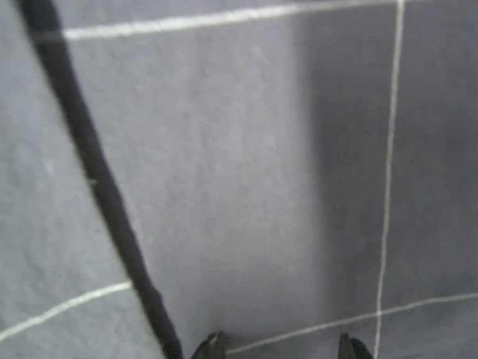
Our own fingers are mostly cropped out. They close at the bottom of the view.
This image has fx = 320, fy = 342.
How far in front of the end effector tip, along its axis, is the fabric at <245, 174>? About 0.9 cm.
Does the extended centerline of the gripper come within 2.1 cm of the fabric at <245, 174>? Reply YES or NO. NO.
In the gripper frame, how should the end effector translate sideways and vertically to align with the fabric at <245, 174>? 0.9 cm to the left, 5.0 cm up.
